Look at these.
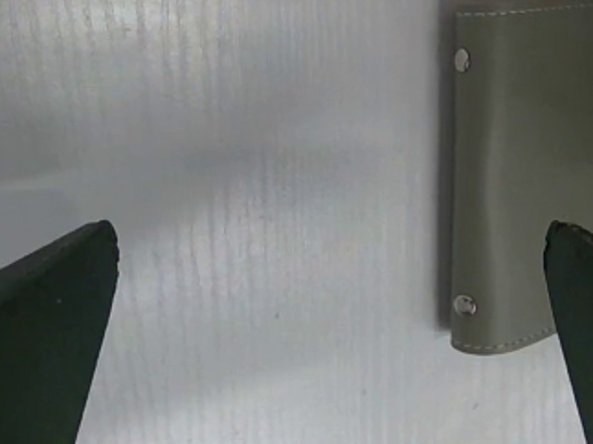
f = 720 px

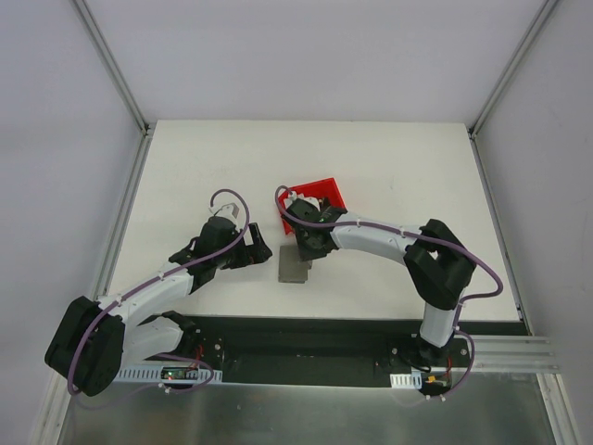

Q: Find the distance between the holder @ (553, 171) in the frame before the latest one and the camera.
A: 20.6 cm
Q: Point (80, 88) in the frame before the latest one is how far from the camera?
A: 15.9 cm
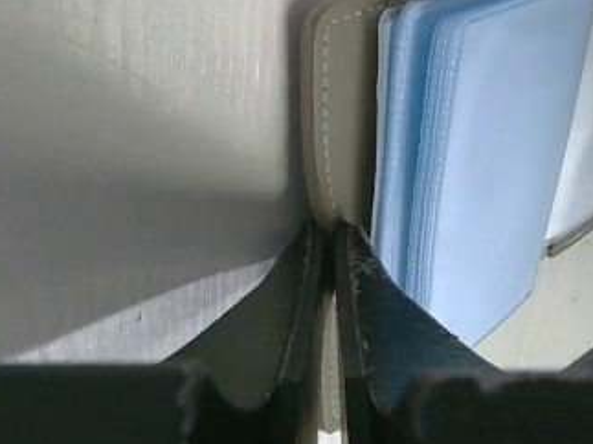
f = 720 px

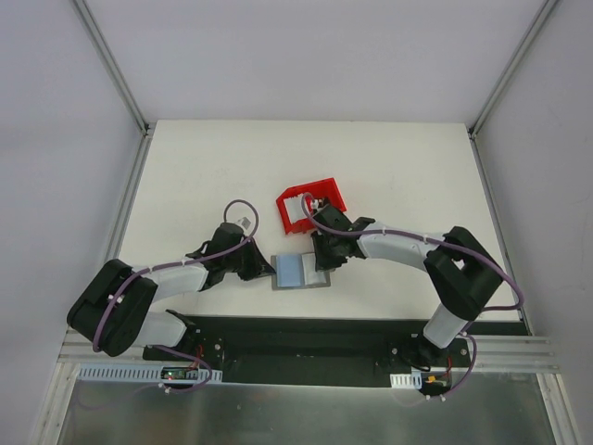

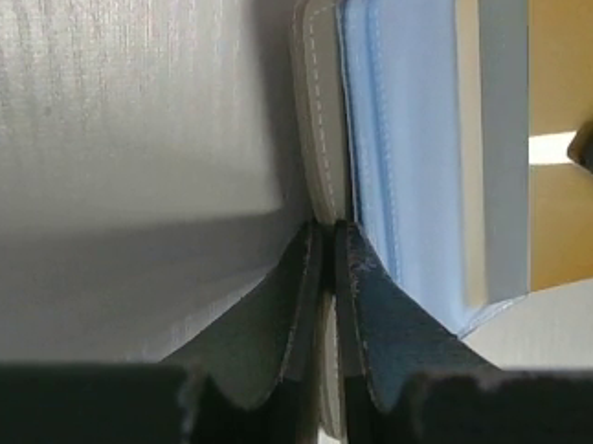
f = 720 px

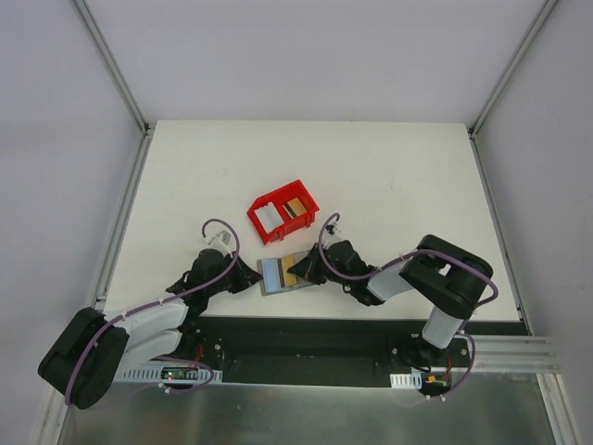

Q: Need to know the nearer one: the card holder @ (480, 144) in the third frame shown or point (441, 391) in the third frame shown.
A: point (441, 391) in the third frame shown
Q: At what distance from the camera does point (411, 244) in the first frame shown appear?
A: 21.1 cm
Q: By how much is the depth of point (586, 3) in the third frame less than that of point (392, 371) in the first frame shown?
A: 7.0 cm
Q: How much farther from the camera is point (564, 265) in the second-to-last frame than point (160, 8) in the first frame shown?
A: 3.1 cm
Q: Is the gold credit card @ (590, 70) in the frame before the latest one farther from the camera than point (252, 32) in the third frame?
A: yes
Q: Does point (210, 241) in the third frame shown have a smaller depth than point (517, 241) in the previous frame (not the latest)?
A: yes
